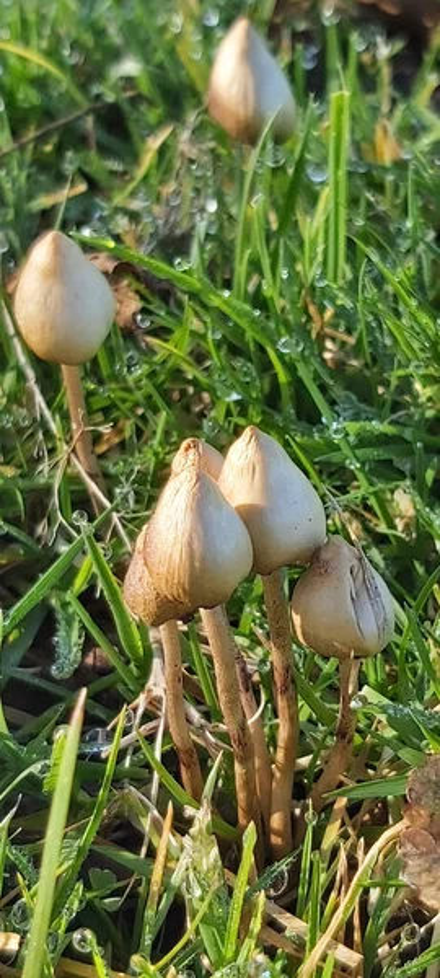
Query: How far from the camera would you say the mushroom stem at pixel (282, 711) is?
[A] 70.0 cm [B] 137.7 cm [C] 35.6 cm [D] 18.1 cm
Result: [D] 18.1 cm
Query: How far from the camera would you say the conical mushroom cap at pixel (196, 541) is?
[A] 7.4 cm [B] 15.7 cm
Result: [B] 15.7 cm
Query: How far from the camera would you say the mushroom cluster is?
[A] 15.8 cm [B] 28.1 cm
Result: [A] 15.8 cm
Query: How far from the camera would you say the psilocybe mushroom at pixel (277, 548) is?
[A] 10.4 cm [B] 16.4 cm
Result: [B] 16.4 cm
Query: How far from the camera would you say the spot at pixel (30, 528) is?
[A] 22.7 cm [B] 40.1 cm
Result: [A] 22.7 cm
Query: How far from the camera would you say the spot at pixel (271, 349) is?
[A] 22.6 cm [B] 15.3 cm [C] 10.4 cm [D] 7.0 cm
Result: [A] 22.6 cm
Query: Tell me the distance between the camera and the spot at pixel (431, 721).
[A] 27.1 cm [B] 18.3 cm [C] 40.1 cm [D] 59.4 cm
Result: [B] 18.3 cm
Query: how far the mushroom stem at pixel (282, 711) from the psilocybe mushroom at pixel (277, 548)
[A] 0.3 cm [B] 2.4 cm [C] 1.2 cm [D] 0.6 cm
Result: [B] 2.4 cm
